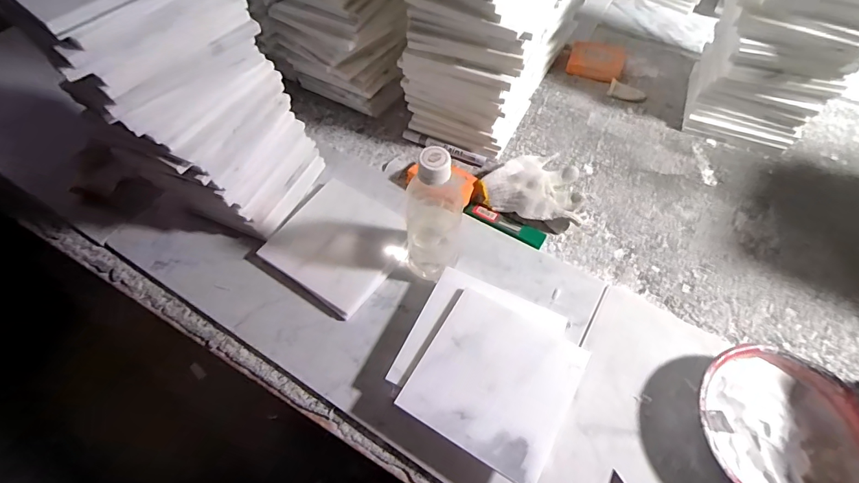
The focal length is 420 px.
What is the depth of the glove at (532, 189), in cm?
62.8
